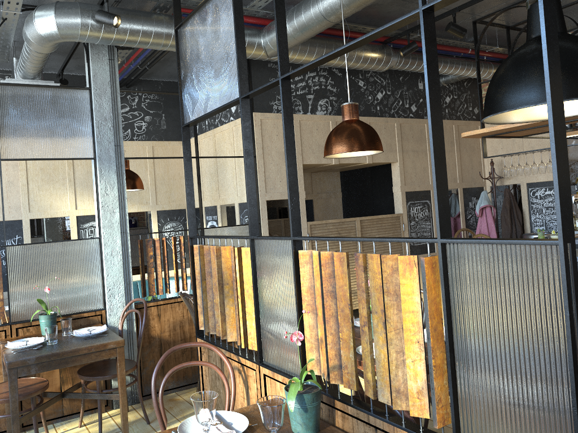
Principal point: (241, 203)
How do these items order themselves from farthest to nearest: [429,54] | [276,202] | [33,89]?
[276,202], [33,89], [429,54]

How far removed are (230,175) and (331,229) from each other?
48.7 inches

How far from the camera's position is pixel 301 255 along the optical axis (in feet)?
6.59

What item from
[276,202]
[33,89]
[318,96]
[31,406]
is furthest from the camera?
[318,96]

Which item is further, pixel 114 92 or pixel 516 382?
pixel 114 92

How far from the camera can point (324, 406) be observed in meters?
1.92

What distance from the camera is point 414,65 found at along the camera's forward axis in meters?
5.27

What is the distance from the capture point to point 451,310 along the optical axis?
140 cm

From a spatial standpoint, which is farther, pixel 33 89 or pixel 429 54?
pixel 33 89

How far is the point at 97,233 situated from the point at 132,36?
1647 millimetres

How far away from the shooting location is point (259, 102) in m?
4.98

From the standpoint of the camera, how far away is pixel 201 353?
2.93 meters

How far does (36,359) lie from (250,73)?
127 inches

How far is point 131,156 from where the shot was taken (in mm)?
6122

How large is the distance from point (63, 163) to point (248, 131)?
396 cm

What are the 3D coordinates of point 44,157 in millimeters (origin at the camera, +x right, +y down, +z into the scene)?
(-1586, -370, 3993)

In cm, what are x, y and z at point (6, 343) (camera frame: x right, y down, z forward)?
(-170, 101, 361)

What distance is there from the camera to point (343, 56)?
474cm

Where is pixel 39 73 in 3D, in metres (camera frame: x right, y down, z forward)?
(-1.87, -1.20, 4.58)

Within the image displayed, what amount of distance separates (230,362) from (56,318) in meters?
1.83

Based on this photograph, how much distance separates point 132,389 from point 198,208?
101 inches

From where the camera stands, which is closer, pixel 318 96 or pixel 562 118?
pixel 562 118

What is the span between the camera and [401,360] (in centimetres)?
159
